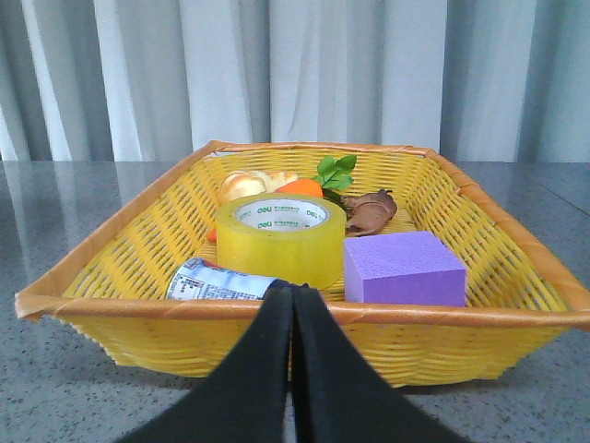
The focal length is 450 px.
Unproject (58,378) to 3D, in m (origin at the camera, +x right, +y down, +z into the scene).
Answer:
(-0.144, 0.104, 0.283)

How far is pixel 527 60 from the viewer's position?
67.5 centimetres

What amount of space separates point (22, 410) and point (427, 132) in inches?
25.22

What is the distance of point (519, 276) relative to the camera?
278 millimetres

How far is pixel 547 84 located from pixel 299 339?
77.7 cm

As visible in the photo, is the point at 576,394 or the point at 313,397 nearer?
the point at 313,397

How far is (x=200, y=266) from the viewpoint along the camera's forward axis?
286 mm

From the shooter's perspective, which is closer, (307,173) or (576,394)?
(576,394)

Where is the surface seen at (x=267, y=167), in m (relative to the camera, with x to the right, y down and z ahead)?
(-0.030, -0.054, 0.565)

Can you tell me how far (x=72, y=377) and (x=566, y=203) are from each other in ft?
1.843

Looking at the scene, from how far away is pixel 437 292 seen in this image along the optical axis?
264 mm

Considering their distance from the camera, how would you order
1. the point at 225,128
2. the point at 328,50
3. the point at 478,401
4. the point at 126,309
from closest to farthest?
the point at 126,309, the point at 478,401, the point at 328,50, the point at 225,128

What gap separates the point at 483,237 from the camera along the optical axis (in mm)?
341

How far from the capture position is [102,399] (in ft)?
0.883

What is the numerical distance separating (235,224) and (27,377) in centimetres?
16.5

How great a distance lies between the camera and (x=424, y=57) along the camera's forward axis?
677 millimetres

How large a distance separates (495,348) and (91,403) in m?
0.226

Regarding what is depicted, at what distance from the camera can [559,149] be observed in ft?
2.423

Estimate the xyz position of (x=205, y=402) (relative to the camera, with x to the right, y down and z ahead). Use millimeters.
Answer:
(-12, 27, 65)

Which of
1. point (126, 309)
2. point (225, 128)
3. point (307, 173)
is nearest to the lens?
point (126, 309)

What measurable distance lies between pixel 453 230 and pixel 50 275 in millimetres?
304

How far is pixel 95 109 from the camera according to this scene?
0.747 m

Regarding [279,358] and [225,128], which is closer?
[279,358]
